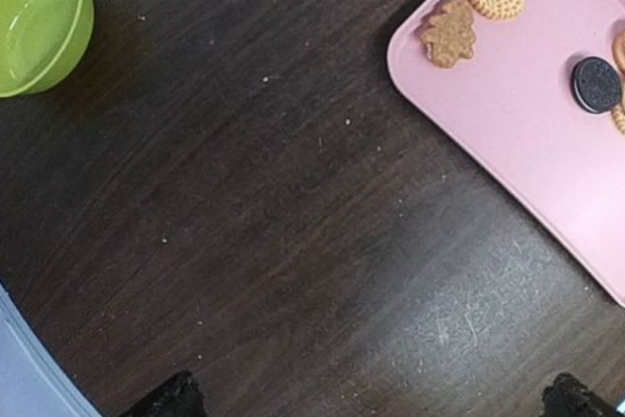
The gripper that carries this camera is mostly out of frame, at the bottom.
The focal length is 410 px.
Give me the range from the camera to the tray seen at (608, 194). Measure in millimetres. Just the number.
298
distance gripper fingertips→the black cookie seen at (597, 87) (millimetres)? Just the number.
294
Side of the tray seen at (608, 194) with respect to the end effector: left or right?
right
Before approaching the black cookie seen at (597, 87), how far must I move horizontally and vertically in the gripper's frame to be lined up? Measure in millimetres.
right: 176, up: 42
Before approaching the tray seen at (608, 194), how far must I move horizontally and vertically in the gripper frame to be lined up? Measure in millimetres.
right: 191, down: 40
